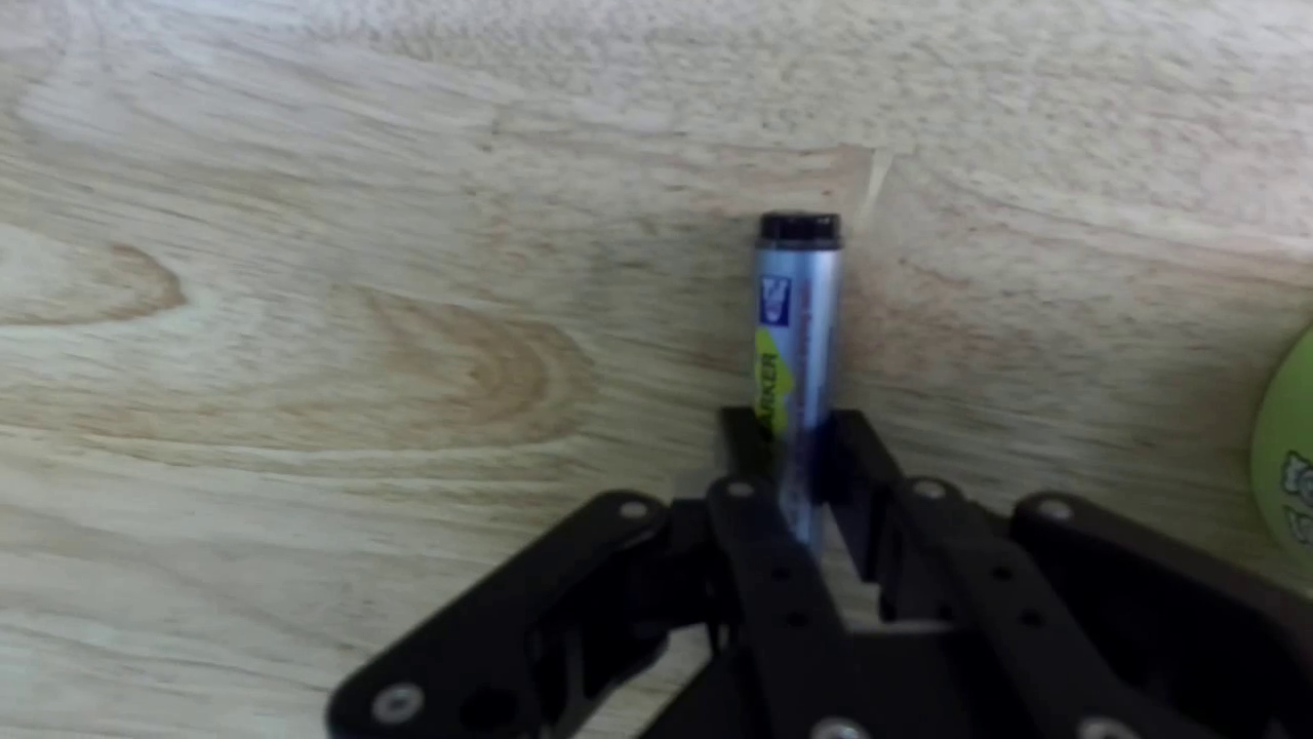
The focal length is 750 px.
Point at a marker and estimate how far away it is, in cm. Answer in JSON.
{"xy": [800, 242], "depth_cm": 15.1}
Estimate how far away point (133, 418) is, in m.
0.179
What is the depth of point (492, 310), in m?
0.172
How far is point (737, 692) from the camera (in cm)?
8.5
